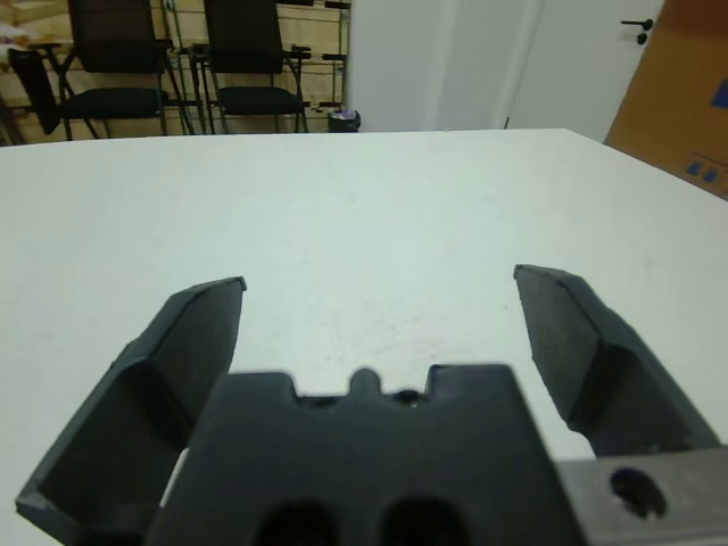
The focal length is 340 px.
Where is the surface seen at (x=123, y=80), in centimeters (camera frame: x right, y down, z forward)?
(-139.3, -117.2, 182.9)

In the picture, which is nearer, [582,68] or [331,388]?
[331,388]

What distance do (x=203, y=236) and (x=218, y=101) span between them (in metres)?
2.045

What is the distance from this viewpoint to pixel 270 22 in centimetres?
194.8

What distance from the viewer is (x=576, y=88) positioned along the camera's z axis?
6.831 feet

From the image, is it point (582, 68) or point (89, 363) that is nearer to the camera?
point (89, 363)

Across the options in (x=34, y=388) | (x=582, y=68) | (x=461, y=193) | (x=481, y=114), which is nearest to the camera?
(x=34, y=388)

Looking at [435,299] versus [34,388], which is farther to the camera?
[435,299]

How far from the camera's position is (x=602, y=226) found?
33.4 centimetres

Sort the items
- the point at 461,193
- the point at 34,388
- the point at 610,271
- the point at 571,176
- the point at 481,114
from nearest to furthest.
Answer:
the point at 34,388
the point at 610,271
the point at 461,193
the point at 571,176
the point at 481,114

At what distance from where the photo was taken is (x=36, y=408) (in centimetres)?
14.5

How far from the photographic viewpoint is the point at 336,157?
41.4 centimetres

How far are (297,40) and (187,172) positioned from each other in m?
2.315

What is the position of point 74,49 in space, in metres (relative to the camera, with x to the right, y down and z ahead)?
(-1.568, -1.265, 1.680)

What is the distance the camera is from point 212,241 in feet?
0.842

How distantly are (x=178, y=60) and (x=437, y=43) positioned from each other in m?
1.621

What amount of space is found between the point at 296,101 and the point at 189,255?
2068 mm

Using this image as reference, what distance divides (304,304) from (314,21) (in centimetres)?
256.0

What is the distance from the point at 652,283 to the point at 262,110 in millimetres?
2098

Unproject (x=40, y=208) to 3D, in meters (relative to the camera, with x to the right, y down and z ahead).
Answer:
(-0.277, -0.069, 0.272)

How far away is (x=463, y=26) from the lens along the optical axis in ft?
7.282

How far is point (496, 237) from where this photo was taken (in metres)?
0.301

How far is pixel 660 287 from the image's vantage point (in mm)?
258
